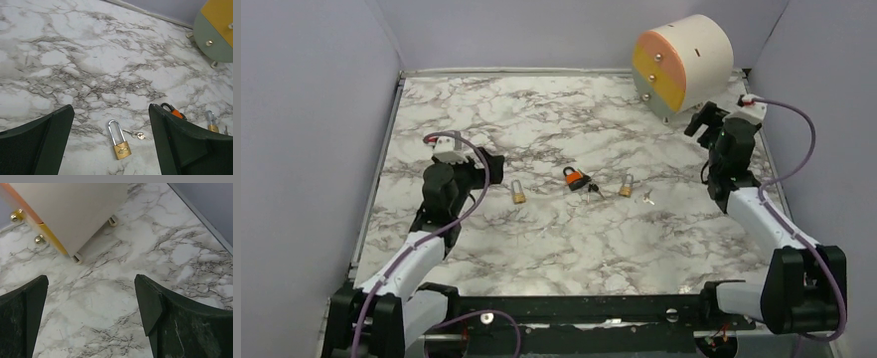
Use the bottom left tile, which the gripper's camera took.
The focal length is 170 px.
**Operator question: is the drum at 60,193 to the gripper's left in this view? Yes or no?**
yes

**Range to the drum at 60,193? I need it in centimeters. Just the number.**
21.4

